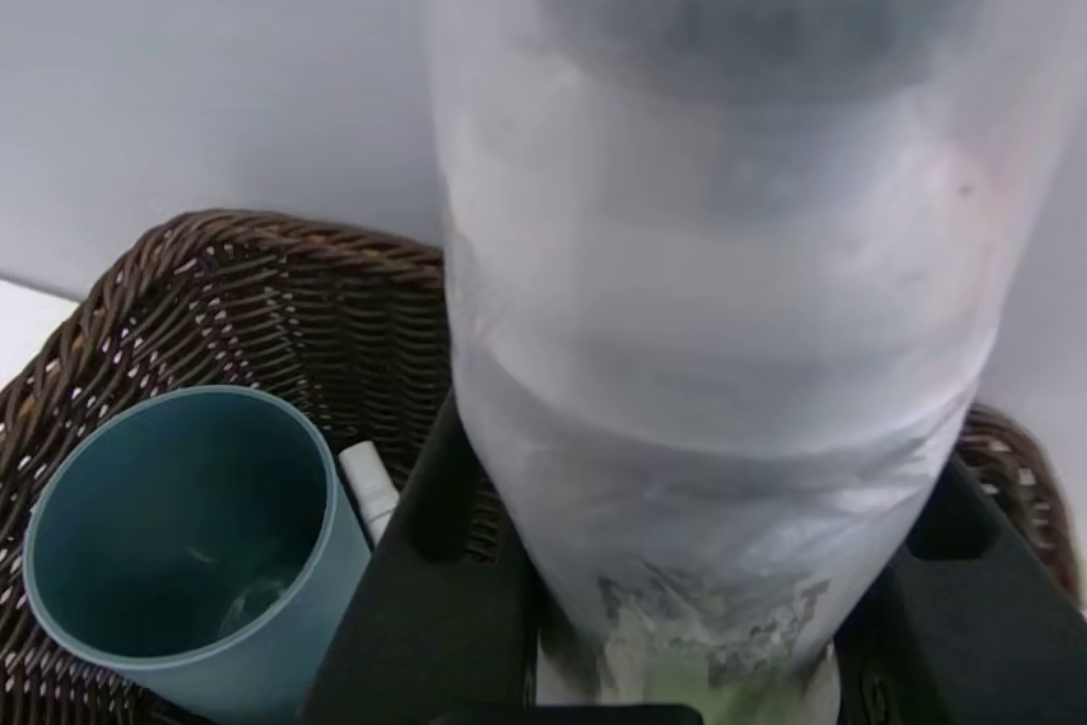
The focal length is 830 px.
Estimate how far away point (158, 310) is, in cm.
27.2
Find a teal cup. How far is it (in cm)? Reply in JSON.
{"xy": [194, 558], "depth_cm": 25.8}
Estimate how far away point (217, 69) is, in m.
0.263
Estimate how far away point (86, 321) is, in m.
0.255
